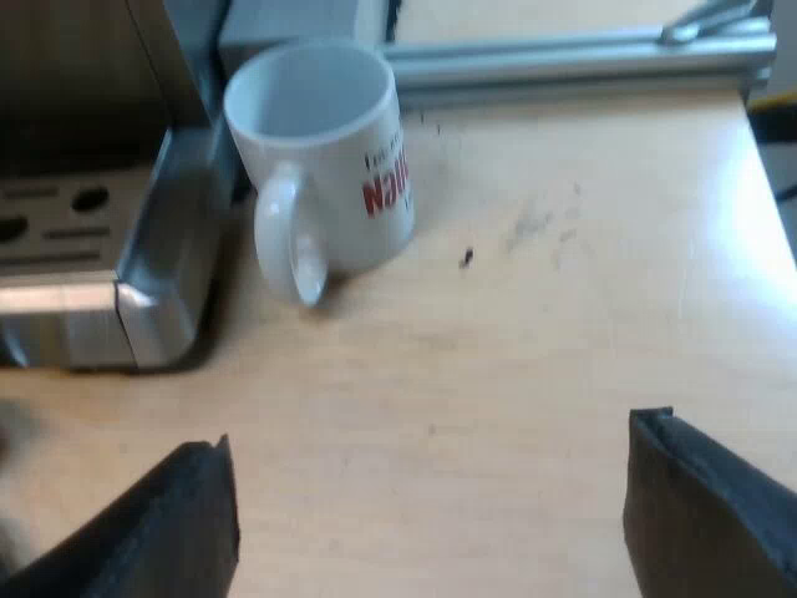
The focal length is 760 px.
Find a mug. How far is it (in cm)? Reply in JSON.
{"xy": [331, 162], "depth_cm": 34.3}
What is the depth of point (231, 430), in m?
0.354
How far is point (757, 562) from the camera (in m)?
0.077
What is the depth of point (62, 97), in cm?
41.3
